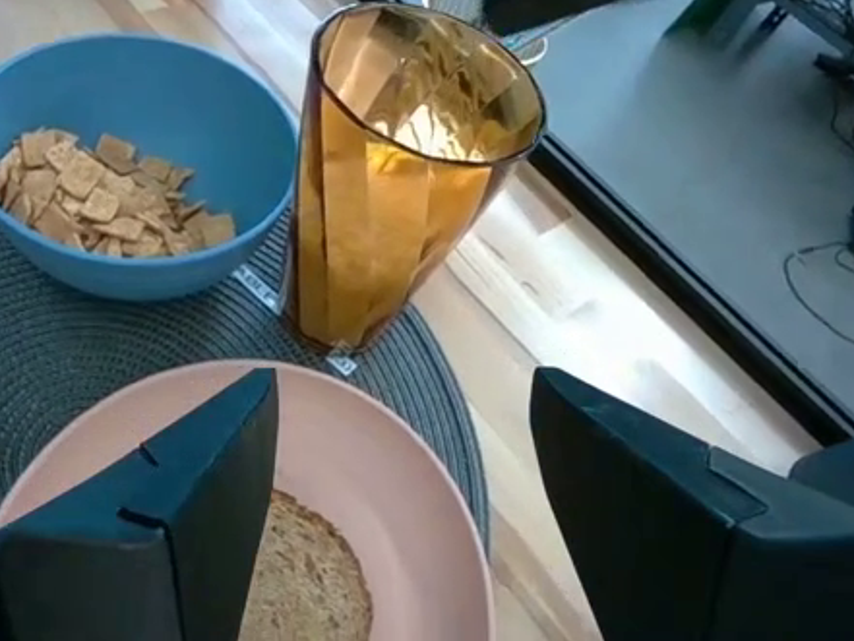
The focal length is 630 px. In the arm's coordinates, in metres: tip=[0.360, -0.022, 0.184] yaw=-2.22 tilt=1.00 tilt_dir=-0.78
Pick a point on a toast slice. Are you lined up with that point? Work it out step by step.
Toast slice: at (306, 574)
Spot straight below the gripper: (295, 603)
Offset right in the image ≈ 0.005 m
Offset up in the image ≈ 0.011 m
Image right, in the arm's axes = (cos(yaw), sin(yaw)) = (cos(-2.22), sin(-2.22)) = (-0.605, -0.797)
Image up, in the arm's axes = (-sin(yaw), cos(yaw)) = (0.797, -0.605)
Move = offset right × image right + offset up × image up = 0.005 × (-0.605, -0.797) + 0.011 × (0.797, -0.605) = (0.006, -0.011) m
Target = tip + move = (0.360, -0.022) + (0.006, -0.011) = (0.366, -0.033) m
Length of the move = √(0.006² + (-0.011)²) = 0.013 m
Lined up (within 0.02 m)? 0.013 < 0.02, so yes
